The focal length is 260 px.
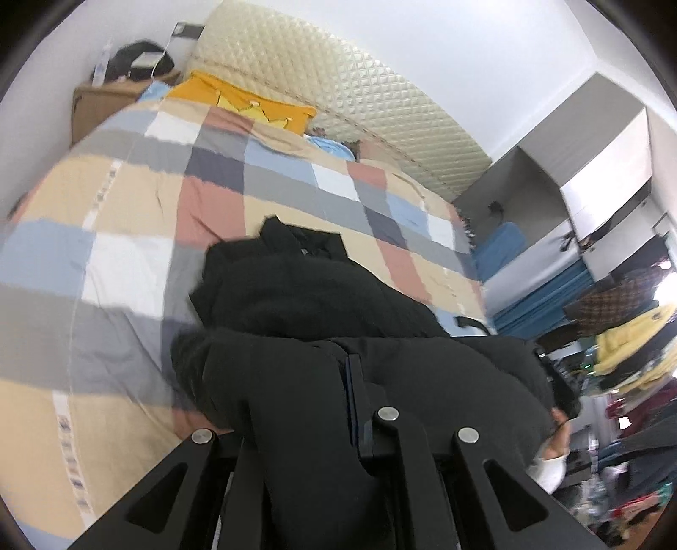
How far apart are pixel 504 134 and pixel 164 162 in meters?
1.872

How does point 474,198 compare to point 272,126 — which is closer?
point 272,126

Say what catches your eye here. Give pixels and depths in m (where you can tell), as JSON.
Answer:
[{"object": "wooden nightstand", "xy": [106, 101]}, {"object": "checked quilt", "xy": [126, 261], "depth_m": 0.363}, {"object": "yellow pillow", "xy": [245, 105], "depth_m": 0.784}, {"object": "quilted cream headboard", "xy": [338, 88], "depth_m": 0.957}, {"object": "large black jacket", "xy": [304, 296]}]

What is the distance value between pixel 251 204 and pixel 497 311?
2.322 metres

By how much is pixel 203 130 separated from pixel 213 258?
57.5 centimetres

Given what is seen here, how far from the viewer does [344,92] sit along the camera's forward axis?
97.6 centimetres

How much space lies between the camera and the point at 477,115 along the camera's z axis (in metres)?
1.114

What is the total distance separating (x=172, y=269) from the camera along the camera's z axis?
41.5cm

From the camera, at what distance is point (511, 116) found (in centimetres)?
108.7

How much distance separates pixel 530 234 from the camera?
1.389 meters

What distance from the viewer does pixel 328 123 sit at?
3.637ft

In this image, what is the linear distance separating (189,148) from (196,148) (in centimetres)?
2.5

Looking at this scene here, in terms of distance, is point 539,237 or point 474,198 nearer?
point 539,237

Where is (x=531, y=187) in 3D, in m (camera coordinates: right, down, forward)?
(1.454, -0.804, 1.395)

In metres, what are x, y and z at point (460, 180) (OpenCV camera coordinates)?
(0.810, -0.744, 1.430)

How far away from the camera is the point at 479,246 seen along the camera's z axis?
54.25 inches

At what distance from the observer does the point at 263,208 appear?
2.150ft

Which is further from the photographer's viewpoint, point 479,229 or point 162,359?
point 479,229
